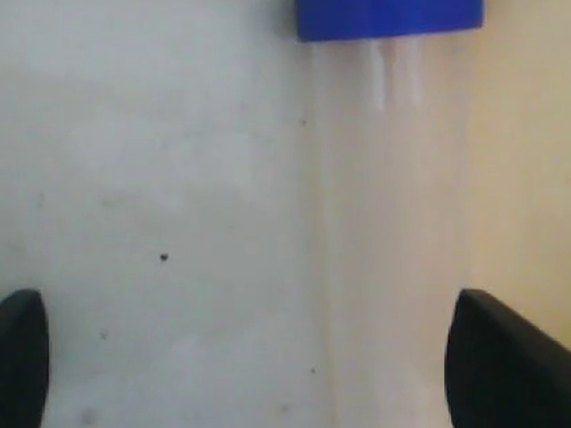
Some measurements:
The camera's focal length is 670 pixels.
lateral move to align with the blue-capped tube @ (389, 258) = Right by 3.0 centimetres.
